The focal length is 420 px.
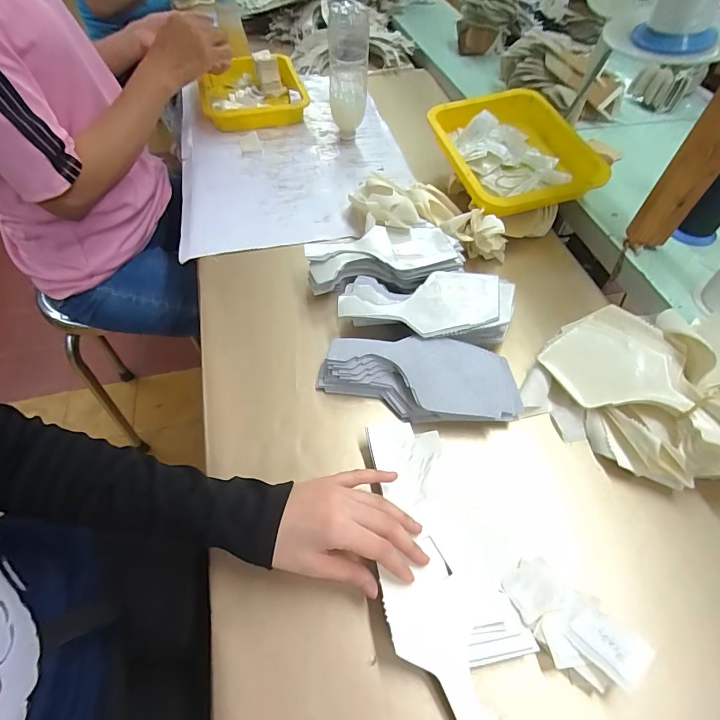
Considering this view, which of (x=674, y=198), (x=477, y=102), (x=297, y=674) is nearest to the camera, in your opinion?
(x=297, y=674)

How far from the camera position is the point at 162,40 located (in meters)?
0.699

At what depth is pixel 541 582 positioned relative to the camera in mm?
353

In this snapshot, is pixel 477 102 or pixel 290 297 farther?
pixel 477 102

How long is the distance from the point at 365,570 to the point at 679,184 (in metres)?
0.549

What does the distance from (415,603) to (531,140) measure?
0.671 metres

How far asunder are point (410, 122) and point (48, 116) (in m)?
0.763

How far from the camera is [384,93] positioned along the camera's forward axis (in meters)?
0.950

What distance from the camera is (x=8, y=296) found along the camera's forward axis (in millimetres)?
1344

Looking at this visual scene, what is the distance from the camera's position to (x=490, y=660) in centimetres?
31.8

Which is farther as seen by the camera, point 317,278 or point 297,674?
point 317,278

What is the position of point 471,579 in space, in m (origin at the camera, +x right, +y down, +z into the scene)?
(0.092, 0.181, 0.348)

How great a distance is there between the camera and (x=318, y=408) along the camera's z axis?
1.504 feet

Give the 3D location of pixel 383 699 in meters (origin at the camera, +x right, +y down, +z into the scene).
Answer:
(0.017, 0.255, 0.316)

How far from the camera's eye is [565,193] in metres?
0.575

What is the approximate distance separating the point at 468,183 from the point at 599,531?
18.16 inches

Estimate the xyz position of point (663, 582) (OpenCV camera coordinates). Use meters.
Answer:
(0.263, 0.193, 0.365)

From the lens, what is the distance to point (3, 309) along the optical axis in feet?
4.434

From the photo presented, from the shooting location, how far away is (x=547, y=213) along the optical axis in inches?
24.09

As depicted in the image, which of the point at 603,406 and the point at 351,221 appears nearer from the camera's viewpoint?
the point at 603,406

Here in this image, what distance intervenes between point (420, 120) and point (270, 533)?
3.336ft

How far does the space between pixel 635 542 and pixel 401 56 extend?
3.156 ft

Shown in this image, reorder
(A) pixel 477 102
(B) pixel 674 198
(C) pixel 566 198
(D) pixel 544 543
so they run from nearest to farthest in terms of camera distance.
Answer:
(D) pixel 544 543 < (B) pixel 674 198 < (C) pixel 566 198 < (A) pixel 477 102
